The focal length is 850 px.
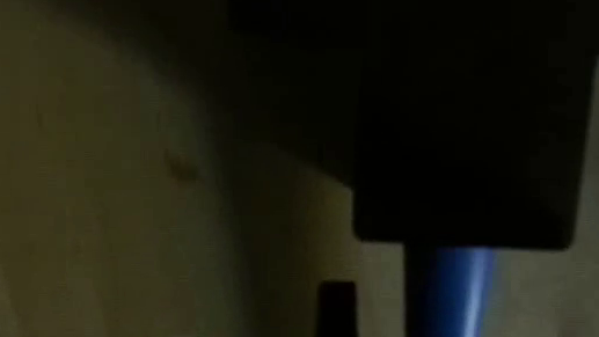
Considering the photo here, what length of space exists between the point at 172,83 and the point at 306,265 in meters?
0.054

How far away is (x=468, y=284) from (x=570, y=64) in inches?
1.86

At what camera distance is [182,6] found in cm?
20.2

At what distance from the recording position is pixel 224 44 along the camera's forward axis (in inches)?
7.94

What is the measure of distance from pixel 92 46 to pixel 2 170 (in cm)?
3.7

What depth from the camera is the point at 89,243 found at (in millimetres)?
209

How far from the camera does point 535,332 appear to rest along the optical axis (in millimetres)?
210

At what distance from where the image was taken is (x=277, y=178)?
0.204m

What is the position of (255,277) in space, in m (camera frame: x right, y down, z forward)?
(-0.011, 0.027, 0.207)

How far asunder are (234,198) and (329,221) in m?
0.024

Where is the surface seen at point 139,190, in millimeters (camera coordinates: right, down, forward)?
(-38, 6, 207)

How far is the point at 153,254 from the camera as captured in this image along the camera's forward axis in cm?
20.8

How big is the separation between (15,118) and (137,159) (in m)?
0.030

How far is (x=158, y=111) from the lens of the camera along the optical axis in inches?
8.07

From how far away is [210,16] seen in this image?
0.201 m

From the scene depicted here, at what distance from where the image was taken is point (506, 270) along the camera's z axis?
20.8cm

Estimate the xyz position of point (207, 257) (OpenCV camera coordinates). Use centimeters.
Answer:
(-2.2, 2.2, 20.8)

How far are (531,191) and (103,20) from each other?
0.106 metres
